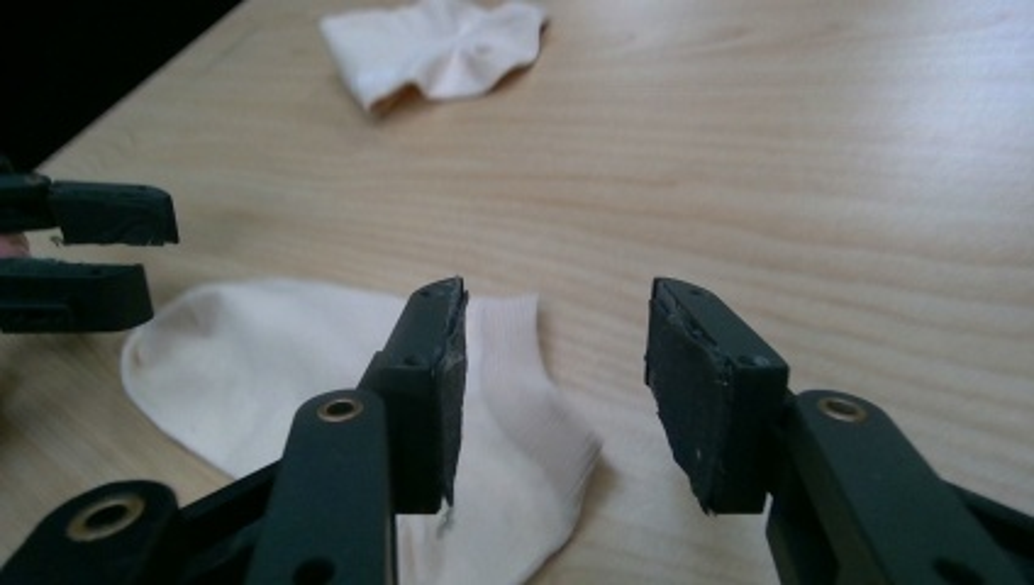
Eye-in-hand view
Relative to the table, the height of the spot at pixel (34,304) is 5.1 cm.
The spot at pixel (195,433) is 0.0 cm above the table.
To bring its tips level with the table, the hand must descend 4.0 cm.
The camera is 13.0 cm above the table.
